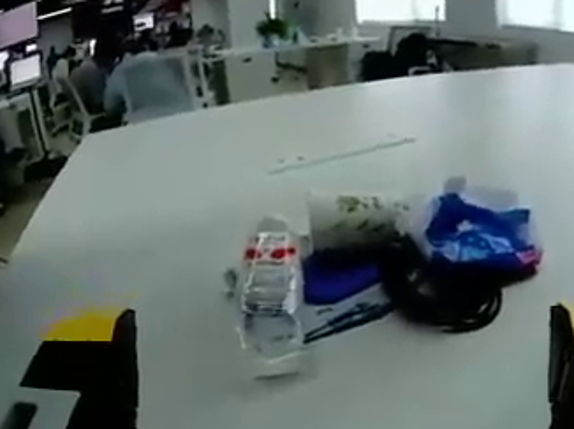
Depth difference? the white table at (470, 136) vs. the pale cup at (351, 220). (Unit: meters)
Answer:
0.327
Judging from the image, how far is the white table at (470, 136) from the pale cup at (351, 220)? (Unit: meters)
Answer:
0.477
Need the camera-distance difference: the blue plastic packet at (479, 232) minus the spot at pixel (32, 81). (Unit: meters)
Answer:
-2.326
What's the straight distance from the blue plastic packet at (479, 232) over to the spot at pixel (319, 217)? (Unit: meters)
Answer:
0.157
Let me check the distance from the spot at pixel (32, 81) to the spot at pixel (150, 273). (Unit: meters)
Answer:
3.349
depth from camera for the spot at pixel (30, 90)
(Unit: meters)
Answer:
2.782
